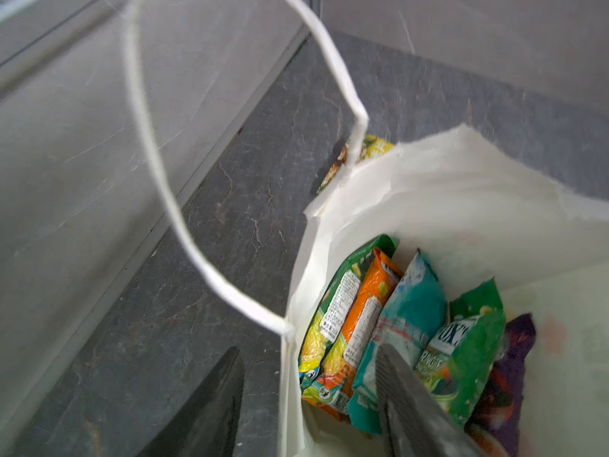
- At what distance from the camera does the spot at pixel (493, 311) appear? Roughly is fine.
- 18 cm.
- The spot at pixel (449, 243) vs the spot at pixel (129, 257), which is nearer the lens?
- The spot at pixel (449, 243).
- The spot at pixel (193, 36) farther than the snacks seen at (400, 317) by? Roughly is fine.
- 10 cm.
- Is it the spot at pixel (530, 144) or the spot at pixel (123, 429) that's closer to the camera?
- The spot at pixel (123, 429).
- does the camera sit more than 100 cm from the spot at pixel (367, 63)
Reply YES or NO.
- NO.
